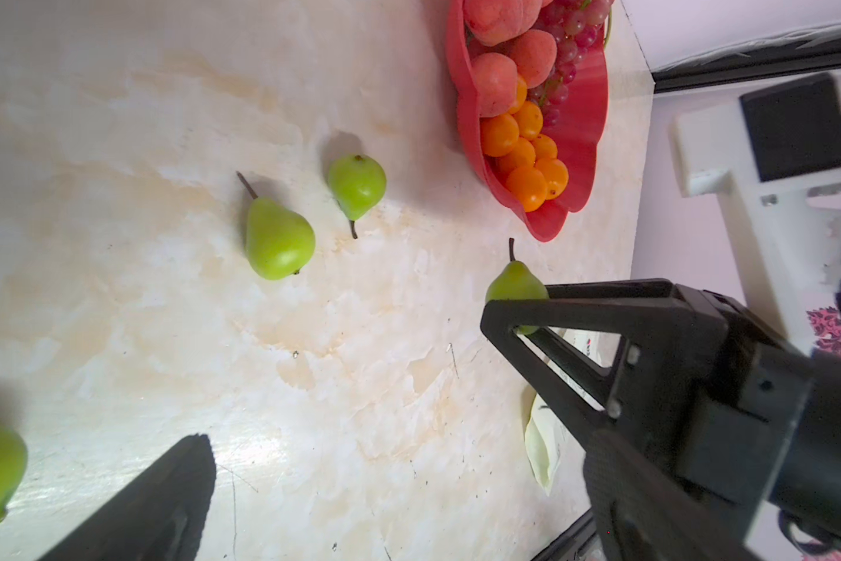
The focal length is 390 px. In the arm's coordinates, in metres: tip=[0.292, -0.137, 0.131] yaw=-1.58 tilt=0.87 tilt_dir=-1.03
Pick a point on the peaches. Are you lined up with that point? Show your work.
Peaches: pixel (494, 14)
Where the gripper would land if it went straight down: (200, 345)
Error right in the picture ~ 0.175 m
Error up in the picture ~ 0.179 m
Picture right, in the arm's axes = (cos(yaw), sin(yaw)) = (cos(-1.58), sin(-1.58)) = (-0.009, -1.000)
Picture up, in the arm's axes = (-sin(yaw), cos(yaw)) = (1.000, -0.009)
Move = error right * picture right + error up * picture up = 0.175 * (-0.009, -1.000) + 0.179 * (1.000, -0.009) = (0.177, -0.177) m
Target = tip + move = (0.292, -0.137) + (0.177, -0.177) = (0.469, -0.314) m
Distance to move = sqrt(0.177**2 + (-0.177)**2) = 0.250 m
Lined up (within 0.02 m)? 0.250 >= 0.02, so no
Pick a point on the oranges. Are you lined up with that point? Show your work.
Oranges: pixel (529, 185)
Where the gripper would land if it went straight down: (200, 345)
Error right in the picture ~ 0.225 m
Error up in the picture ~ 0.075 m
Picture right, in the arm's axes = (cos(yaw), sin(yaw)) = (cos(-1.58), sin(-1.58)) = (-0.009, -1.000)
Picture up, in the arm's axes = (-sin(yaw), cos(yaw)) = (1.000, -0.009)
Move = error right * picture right + error up * picture up = 0.225 * (-0.009, -1.000) + 0.075 * (1.000, -0.009) = (0.073, -0.226) m
Target = tip + move = (0.292, -0.137) + (0.073, -0.226) = (0.365, -0.363) m
Distance to move = sqrt(0.073**2 + (-0.226)**2) = 0.237 m
Lined up (within 0.02 m)? 0.237 >= 0.02, so no
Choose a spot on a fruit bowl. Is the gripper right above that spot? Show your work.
Fruit bowl: pixel (583, 99)
Where the gripper would land if it went straight down: (200, 345)
Error right in the picture ~ 0.347 m
Error up in the picture ~ 0.159 m
Picture right, in the arm's axes = (cos(yaw), sin(yaw)) = (cos(-1.58), sin(-1.58)) = (-0.009, -1.000)
Picture up, in the arm's axes = (-sin(yaw), cos(yaw)) = (1.000, -0.009)
Move = error right * picture right + error up * picture up = 0.347 * (-0.009, -1.000) + 0.159 * (1.000, -0.009) = (0.156, -0.348) m
Target = tip + move = (0.292, -0.137) + (0.156, -0.348) = (0.448, -0.485) m
Distance to move = sqrt(0.156**2 + (-0.348)**2) = 0.381 m
Lined up (within 0.02 m)? 0.381 >= 0.02, so no
